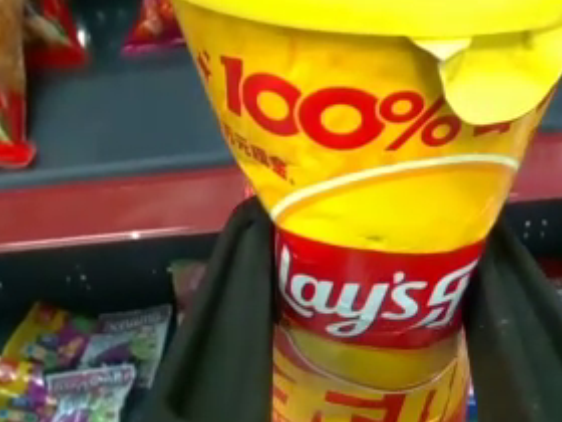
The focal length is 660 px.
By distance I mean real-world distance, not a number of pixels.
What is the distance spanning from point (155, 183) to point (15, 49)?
0.569 ft

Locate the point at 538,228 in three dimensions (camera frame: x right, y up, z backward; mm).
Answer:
(347, -24, -847)

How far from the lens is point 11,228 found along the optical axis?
1.447ft

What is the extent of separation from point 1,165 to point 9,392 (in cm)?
45.7

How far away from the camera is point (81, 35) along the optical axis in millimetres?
586

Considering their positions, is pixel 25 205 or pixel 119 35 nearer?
pixel 25 205

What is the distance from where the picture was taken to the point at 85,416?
2.453ft

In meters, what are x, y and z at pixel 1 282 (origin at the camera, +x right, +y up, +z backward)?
(-0.381, -0.099, -0.906)

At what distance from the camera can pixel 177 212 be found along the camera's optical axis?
0.424 m

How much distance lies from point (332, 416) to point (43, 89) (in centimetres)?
49.1

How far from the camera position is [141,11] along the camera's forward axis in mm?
575

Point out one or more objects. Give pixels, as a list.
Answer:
- yellow-lidded chips can (368,135)

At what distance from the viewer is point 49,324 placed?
0.884 m

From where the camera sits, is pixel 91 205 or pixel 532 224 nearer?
pixel 91 205

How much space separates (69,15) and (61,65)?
46 mm

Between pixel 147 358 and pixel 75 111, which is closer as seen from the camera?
pixel 75 111

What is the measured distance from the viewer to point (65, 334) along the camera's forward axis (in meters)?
0.873

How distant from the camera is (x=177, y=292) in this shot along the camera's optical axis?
0.903 metres
